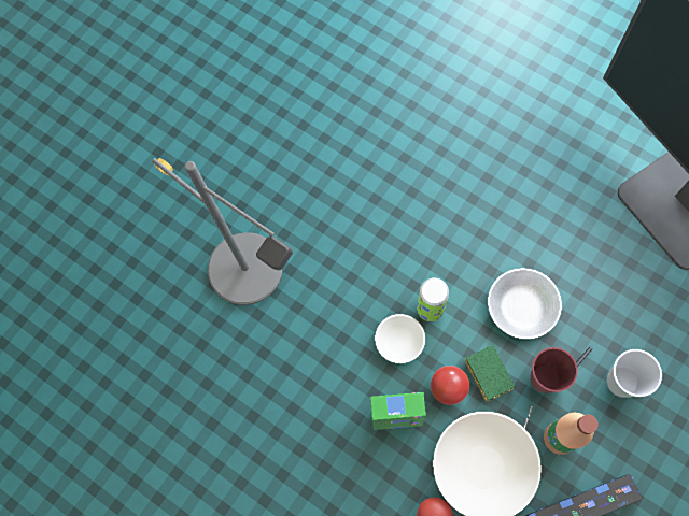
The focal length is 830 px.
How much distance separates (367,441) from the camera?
1.573m

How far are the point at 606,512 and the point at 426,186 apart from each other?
716mm

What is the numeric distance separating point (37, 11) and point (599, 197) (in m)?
1.319

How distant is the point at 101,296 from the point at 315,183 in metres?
0.496

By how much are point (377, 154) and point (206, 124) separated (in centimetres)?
37.7

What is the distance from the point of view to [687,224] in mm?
1665

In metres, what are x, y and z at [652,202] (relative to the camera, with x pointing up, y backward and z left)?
(0.112, -1.683, -0.625)

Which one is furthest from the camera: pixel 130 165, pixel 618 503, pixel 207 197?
pixel 130 165

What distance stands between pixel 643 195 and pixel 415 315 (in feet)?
1.736

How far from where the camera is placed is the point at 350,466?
1.561 meters

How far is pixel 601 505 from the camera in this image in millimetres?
1482

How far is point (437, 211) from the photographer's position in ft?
5.606

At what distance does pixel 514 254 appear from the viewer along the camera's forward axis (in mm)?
1673

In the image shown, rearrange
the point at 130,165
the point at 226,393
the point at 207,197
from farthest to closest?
the point at 130,165
the point at 226,393
the point at 207,197

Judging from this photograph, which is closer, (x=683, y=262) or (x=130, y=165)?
(x=683, y=262)

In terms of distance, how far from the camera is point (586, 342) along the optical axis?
1.612 meters

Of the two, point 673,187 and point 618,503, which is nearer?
point 618,503

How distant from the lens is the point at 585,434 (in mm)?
1360

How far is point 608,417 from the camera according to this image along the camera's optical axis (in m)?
1.566

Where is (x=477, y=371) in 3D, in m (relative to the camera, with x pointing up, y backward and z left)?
(-0.216, -1.577, -0.253)

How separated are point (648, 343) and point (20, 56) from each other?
147.9cm

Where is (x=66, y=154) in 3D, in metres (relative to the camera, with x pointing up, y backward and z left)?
(0.224, -1.787, 0.599)
